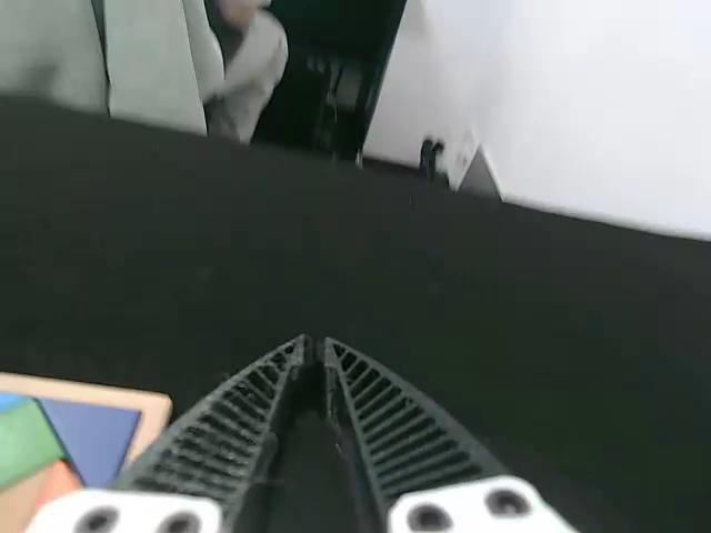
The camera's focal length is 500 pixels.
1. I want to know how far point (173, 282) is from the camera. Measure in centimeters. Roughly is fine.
Around 31 centimeters.
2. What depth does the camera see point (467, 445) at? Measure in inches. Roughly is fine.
Around 3 inches.
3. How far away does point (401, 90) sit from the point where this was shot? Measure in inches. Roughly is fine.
Around 55 inches.
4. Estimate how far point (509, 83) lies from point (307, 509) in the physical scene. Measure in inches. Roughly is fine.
Around 49 inches.
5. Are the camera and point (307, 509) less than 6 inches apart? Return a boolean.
False
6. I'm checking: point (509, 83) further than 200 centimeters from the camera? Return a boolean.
False
